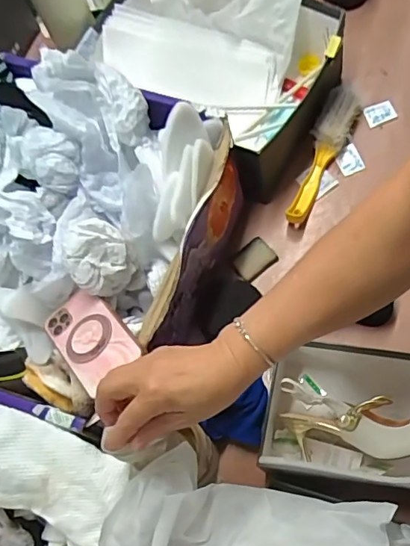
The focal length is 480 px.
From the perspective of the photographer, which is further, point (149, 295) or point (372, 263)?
point (149, 295)

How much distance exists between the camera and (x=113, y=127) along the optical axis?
615 millimetres

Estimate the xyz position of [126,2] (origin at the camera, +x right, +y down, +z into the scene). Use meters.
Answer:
(-0.088, -0.344, 0.848)

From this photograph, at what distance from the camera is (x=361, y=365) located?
59.8 cm

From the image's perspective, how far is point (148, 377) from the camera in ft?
1.33

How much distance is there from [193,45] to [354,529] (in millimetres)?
710

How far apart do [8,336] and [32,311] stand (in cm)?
3.7

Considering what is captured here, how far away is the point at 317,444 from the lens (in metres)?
0.55

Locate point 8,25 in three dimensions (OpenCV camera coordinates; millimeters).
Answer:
(-274, -339, 958)

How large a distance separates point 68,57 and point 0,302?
0.870ft

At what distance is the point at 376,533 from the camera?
411mm

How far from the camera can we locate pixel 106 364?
527mm

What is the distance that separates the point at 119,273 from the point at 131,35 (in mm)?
414

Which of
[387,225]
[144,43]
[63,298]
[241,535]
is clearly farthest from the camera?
[144,43]

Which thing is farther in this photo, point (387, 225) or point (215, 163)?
point (215, 163)

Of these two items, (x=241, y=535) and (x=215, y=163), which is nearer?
(x=241, y=535)

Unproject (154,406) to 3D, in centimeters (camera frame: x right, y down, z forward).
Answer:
(-4.2, 11.5, 40.2)

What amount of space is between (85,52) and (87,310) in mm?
423

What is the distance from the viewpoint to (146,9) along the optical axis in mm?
841

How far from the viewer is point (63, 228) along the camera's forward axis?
585 millimetres

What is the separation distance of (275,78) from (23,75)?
1.100 feet

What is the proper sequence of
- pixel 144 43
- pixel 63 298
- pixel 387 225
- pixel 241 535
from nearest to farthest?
pixel 387 225 < pixel 241 535 < pixel 63 298 < pixel 144 43

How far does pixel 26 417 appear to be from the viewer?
1.643 ft
